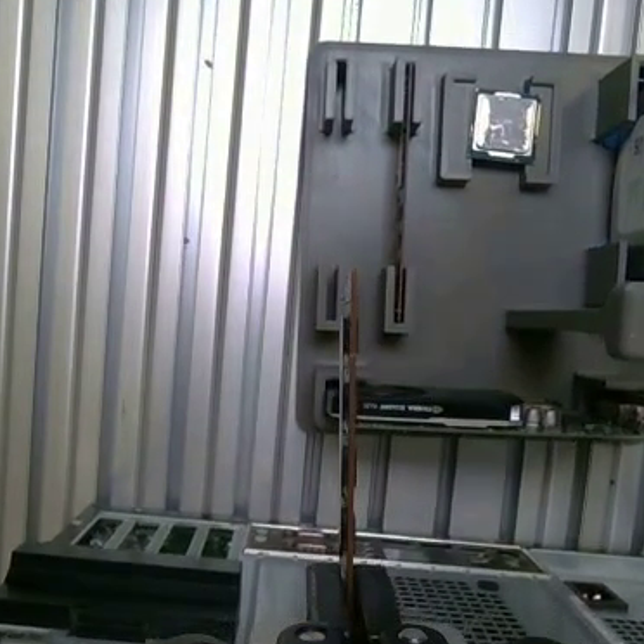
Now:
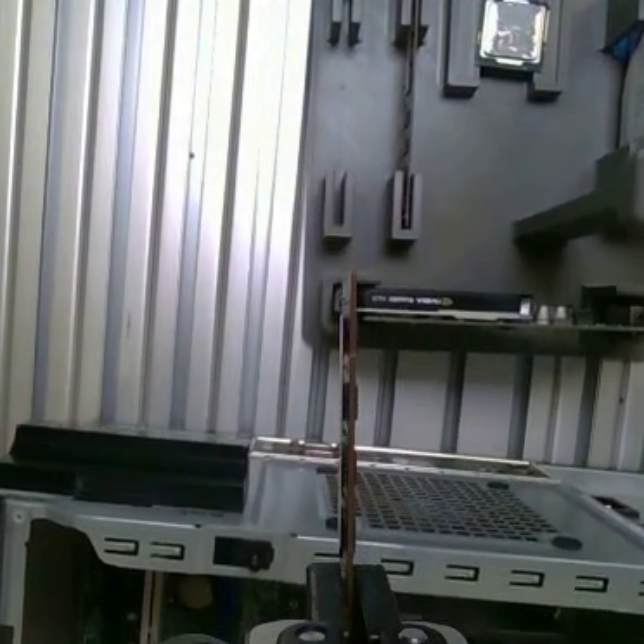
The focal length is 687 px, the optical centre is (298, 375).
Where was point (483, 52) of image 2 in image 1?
[476, 145]
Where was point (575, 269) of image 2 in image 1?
[566, 359]
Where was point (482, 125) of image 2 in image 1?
[474, 215]
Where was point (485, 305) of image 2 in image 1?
[475, 413]
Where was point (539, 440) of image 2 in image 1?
[530, 521]
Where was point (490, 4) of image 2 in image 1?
[482, 98]
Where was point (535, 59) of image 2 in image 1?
[527, 152]
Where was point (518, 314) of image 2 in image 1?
[508, 421]
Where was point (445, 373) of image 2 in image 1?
[438, 456]
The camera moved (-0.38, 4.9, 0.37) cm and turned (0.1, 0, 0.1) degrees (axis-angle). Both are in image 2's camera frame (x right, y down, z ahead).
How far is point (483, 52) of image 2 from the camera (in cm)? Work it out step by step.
Match in image 1: (476, 145)
Lens distortion: small
With the camera's turn undone = (476, 145) rotated by (-0.1, 0, -0.1) degrees = (475, 146)
Disparity in y = 146 - 52 = 94 px
Pixels from centre = 146 - 375 = -229 px
Depth = (focal length × move down - pixels from centre × move ahead) / disparity = (687 × 4.9 - (-229) × 0.37) / 94 = (3366.3 - (-84.73)) / 94 = 3451.03 / 94 = 36.7 cm
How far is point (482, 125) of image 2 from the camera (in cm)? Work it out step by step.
Match in image 1: (474, 215)
Lens distortion: small
With the camera's turn undone = (474, 215) rotated by (-0.1, 0, -0.1) degrees = (474, 216)
Disparity in y = 216 - 125 = 91 px
Pixels from centre = 216 - 375 = -159 px
Depth = (focal length × move down - pixels from centre × move ahead) / disparity = (687 × 4.9 - (-159) × 0.37) / 91 = (3366.3 - (-58.83)) / 91 = 3425.13 / 91 = 37.6 cm
